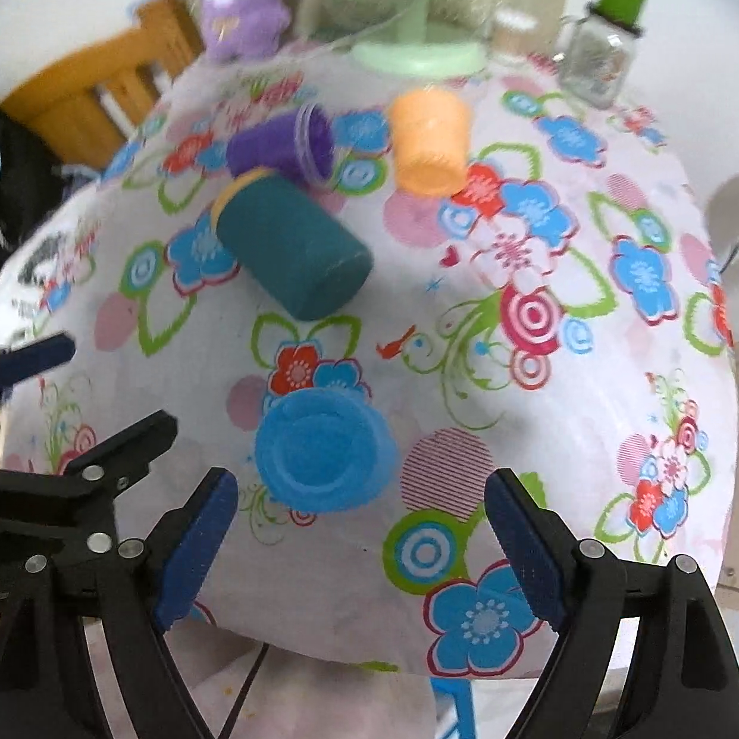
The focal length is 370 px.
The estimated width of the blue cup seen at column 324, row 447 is 6.0 centimetres.
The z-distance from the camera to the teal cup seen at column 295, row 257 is 20.3 centimetres.
